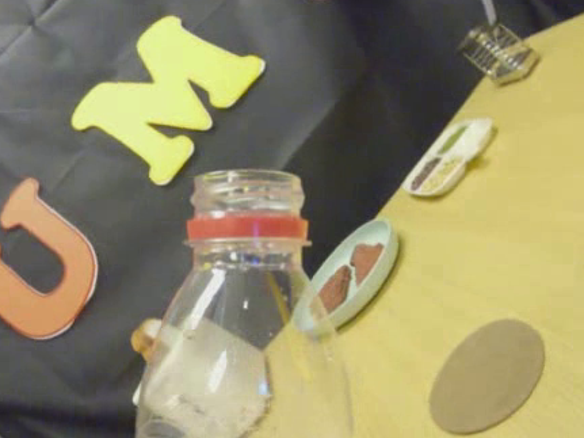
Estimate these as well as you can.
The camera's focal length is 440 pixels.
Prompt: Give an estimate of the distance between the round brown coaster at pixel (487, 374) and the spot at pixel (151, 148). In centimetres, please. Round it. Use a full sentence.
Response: The distance of the round brown coaster at pixel (487, 374) from the spot at pixel (151, 148) is about 75 cm.

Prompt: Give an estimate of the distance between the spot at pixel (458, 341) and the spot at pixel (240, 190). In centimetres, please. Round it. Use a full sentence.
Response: The distance of the spot at pixel (458, 341) from the spot at pixel (240, 190) is about 31 cm.

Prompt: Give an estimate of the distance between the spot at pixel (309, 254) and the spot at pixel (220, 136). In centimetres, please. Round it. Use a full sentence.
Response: The distance of the spot at pixel (309, 254) from the spot at pixel (220, 136) is about 31 cm.

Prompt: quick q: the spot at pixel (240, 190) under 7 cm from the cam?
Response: nope

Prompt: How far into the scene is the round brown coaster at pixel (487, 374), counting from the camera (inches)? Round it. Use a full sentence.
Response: From the viewpoint of this photo, the round brown coaster at pixel (487, 374) is 11 in away.

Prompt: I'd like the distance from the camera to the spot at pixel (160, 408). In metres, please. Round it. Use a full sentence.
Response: The estimated depth of the spot at pixel (160, 408) from the camera is 0.09 m.

